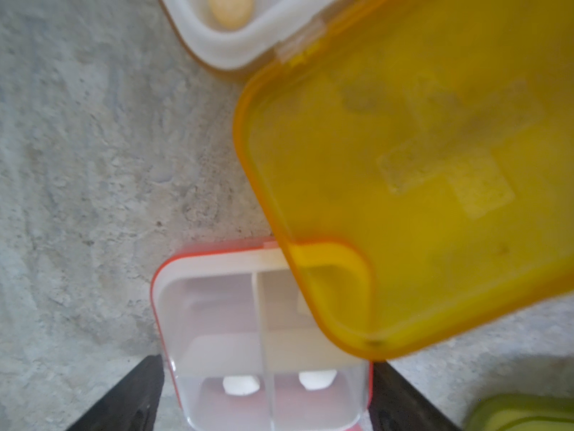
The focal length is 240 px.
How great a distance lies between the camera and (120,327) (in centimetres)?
8.5

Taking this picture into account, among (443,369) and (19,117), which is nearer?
(19,117)

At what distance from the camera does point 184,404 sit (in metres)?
0.079

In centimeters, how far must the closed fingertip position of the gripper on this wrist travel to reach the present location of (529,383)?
10.3

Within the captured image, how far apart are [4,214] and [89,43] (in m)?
0.061

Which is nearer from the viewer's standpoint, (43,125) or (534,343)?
(43,125)

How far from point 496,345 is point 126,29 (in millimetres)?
155

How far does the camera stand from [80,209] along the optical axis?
0.242 feet

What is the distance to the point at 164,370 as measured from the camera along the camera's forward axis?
0.086 meters

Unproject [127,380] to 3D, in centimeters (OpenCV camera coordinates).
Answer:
(-5.0, 4.9, 6.9)

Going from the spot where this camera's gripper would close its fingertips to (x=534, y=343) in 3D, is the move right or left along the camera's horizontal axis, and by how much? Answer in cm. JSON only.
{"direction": "right", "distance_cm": 9.9}

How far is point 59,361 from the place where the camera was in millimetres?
87

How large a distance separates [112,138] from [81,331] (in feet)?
0.234

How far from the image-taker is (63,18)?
0.062 m

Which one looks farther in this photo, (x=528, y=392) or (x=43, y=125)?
(x=528, y=392)

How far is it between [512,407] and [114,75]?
17.2cm

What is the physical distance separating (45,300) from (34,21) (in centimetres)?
8.5

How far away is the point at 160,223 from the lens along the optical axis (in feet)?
0.251

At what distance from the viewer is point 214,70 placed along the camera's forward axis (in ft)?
0.216

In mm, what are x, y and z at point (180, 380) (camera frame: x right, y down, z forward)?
(-37, 54, 78)

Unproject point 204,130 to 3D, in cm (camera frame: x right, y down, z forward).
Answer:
(-2.5, -2.3, 7.1)

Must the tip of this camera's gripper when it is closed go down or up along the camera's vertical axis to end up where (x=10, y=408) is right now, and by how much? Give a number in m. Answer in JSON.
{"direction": "down", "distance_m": 0.026}

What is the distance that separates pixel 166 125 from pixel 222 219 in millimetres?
31

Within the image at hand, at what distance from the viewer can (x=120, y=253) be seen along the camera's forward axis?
7.8 cm

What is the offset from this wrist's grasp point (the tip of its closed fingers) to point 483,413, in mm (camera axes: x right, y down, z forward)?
(86, 18, 7)
